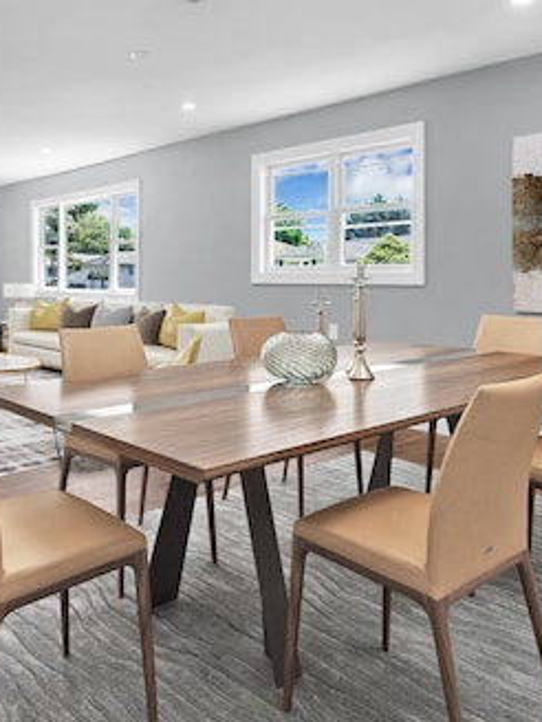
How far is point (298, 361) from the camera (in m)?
2.150
